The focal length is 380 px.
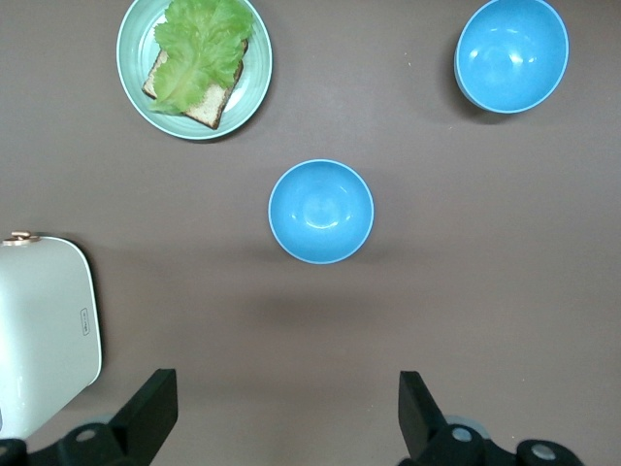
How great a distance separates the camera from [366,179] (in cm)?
53.3

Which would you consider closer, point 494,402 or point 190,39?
point 190,39

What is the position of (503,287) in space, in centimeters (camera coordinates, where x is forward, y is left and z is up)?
(55.4, -28.1, -7.5)

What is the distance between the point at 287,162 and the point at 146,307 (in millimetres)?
307

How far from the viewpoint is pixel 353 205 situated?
519 mm

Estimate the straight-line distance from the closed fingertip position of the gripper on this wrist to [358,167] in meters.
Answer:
0.41

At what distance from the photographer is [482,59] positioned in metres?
0.50

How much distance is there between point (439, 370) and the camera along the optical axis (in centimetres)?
57.7

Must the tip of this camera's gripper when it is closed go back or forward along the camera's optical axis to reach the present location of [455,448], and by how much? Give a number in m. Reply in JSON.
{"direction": "back", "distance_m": 0.066}

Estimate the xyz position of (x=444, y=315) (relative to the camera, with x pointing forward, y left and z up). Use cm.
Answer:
(56.2, -19.7, -11.7)

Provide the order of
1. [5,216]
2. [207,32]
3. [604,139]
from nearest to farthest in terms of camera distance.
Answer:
[207,32] < [604,139] < [5,216]

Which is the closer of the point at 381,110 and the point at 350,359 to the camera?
the point at 381,110

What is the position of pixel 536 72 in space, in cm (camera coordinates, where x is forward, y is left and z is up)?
(48.5, -29.0, 21.5)

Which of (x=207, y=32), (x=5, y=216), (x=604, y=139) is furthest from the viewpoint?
(x=5, y=216)

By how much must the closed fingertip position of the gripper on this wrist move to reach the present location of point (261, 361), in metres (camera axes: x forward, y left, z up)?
(0.416, 0.070, -0.130)

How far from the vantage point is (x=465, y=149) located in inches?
20.59

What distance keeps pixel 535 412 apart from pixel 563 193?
0.34 meters

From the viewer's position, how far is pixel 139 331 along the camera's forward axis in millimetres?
577

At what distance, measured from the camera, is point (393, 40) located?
502 millimetres

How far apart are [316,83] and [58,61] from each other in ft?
1.17

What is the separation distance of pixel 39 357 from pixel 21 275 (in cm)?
10.1

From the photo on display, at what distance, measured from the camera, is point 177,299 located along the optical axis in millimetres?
567

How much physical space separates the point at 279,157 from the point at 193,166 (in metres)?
0.12

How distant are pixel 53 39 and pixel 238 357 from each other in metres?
0.52

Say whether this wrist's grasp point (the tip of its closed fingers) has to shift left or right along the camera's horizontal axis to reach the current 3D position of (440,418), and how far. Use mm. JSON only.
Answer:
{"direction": "right", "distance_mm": 49}

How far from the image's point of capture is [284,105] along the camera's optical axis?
519 mm

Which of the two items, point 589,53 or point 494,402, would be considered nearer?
point 589,53
